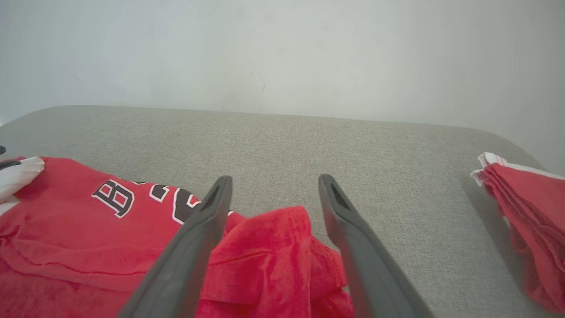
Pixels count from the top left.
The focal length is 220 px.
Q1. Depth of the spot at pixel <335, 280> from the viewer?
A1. That's 150 mm.

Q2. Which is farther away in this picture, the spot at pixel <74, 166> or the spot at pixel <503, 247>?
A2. The spot at pixel <74, 166> is more distant.

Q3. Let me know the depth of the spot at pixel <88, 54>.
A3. Roughly 558 mm.

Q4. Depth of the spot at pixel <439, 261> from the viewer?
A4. Depth: 182 mm.

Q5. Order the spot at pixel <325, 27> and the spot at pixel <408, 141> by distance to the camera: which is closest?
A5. The spot at pixel <408, 141> is closer to the camera.

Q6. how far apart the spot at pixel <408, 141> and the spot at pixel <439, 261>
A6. Roughly 196 mm.

